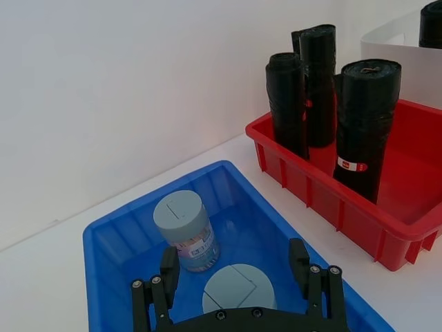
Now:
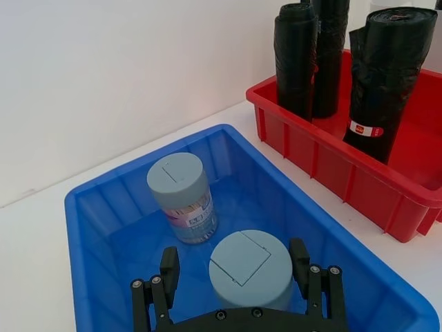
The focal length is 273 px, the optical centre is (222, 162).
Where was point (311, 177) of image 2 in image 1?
[307, 206]
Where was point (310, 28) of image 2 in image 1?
[297, 74]
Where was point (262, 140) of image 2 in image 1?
[263, 170]
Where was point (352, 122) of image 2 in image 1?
[339, 158]
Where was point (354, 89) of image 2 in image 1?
[338, 129]
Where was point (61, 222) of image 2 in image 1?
[80, 251]
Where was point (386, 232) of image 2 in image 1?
[376, 260]
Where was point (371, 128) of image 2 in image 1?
[355, 164]
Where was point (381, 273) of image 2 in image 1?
[355, 304]
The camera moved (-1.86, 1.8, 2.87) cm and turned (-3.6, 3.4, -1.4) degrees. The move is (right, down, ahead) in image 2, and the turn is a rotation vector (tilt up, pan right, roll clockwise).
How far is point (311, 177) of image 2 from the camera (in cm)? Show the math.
Same point in image 1: (307, 206)
Lens distortion: small
Corrected for the turn = (307, 206) rotated by (3.6, -3.4, 1.4) degrees = (288, 190)
Parallax in x = 288 − 311 = -23 px
Pixels from centre = 288 − 222 = 66 px
Depth = (focal length × move right − pixels from centre × move ahead) ÷ parallax = (273 × (-1.86) − 66 × 2.87) ÷ (-23) = (-507.78 − 189.42) ÷ (-23) = -697.2 ÷ (-23) = 30.3 cm
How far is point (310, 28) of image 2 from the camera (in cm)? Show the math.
Same point in image 1: (297, 74)
Lens distortion: small
Corrected for the turn = (297, 74) rotated by (3.6, -3.4, 1.4) degrees = (284, 58)
Parallax in y = 58 − 28 = 30 px
Pixels from centre = 58 − 162 = -104 px
Depth = (focal length × move down − pixels from centre × move ahead) ÷ parallax = (273 × 1.8 − (-104) × 2.87) ÷ 30 = (491.4 − (-298.48)) ÷ 30 = 789.88 ÷ 30 = 26.3 cm
